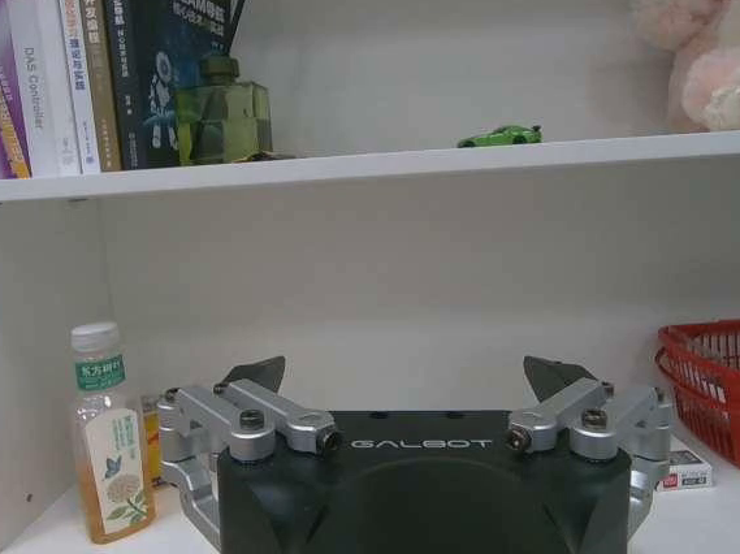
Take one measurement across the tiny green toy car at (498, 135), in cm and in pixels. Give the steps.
Actual size ≈ 7.1 cm
Opposite edges: (468, 138), (542, 133)
Size in the image = √((542 − 468)² + (138 − 133)²) = 74 px
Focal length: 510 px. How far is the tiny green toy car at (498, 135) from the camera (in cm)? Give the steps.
Distance = focal length × actual size ÷ size in the image = 510 × 7.1 ÷ 74 = 48.9 cm
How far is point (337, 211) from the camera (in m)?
0.665
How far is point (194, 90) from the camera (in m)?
0.533
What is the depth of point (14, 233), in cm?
52.0
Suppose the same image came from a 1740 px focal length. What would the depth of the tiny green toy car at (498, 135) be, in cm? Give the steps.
Distance = focal length × actual size ÷ size in the image = 1740 × 7.1 ÷ 74 = 166.9 cm
